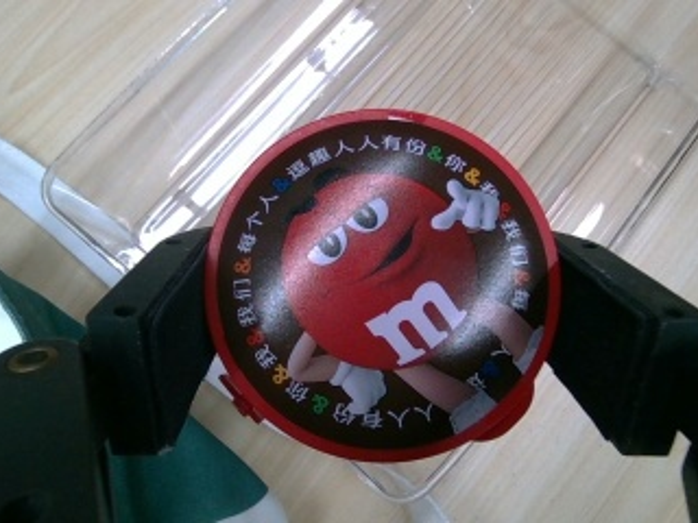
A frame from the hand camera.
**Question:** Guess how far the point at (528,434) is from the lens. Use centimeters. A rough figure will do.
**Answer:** Approximately 23 cm

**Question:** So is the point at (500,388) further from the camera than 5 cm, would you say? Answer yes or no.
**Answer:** Yes

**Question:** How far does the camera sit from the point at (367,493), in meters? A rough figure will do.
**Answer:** Approximately 0.22 m

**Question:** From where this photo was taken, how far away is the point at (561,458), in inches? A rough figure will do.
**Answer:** Approximately 9 in

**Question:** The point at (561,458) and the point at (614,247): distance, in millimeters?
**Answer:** Approximately 110 mm

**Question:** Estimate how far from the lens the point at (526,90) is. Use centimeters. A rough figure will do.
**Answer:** Approximately 25 cm

